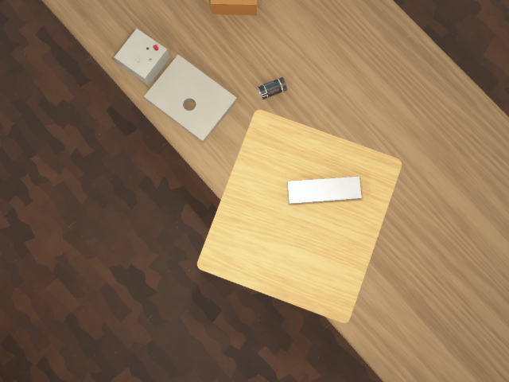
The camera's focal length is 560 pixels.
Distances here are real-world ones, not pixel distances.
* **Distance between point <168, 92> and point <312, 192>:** 326 millimetres
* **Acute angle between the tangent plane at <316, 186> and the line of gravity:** 90 deg
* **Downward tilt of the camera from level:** 82 deg
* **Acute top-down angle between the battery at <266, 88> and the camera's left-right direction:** 22 deg
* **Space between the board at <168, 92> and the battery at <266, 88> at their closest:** 42 millimetres
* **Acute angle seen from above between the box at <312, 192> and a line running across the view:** 4 deg
